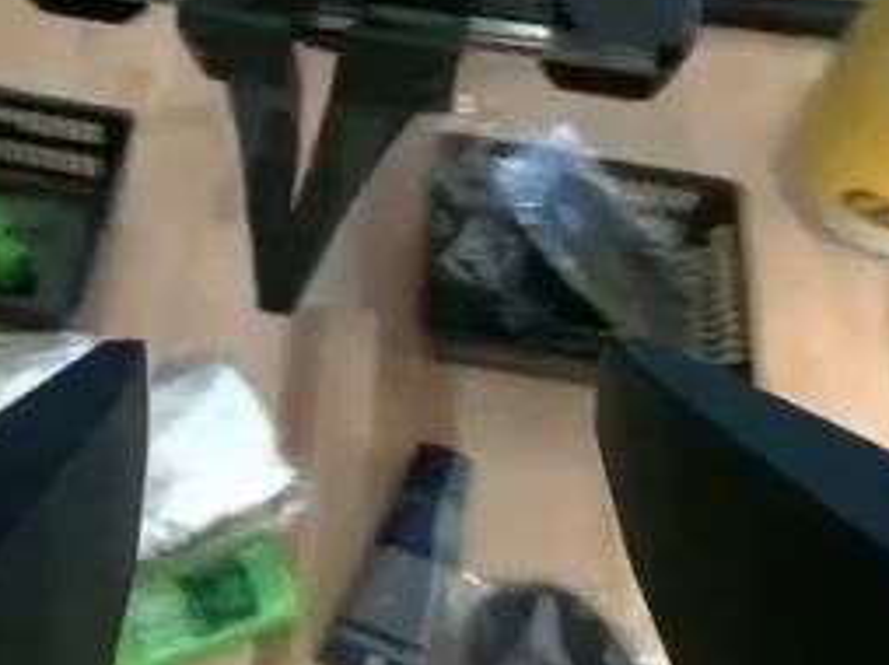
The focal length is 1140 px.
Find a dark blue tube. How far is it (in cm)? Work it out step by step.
Location: (393, 572)
Opposite edges: (368, 550), (453, 584)
Size in pixels = √((453 - 368)² + (584 - 550)²) = 92 px
True size ≈ 3.8 cm
Depth = focal length × true size / size in pixels = 1140 × 3.8 / 92 = 47.1 cm
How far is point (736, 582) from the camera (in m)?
0.080
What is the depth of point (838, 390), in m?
0.562
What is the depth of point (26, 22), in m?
0.646
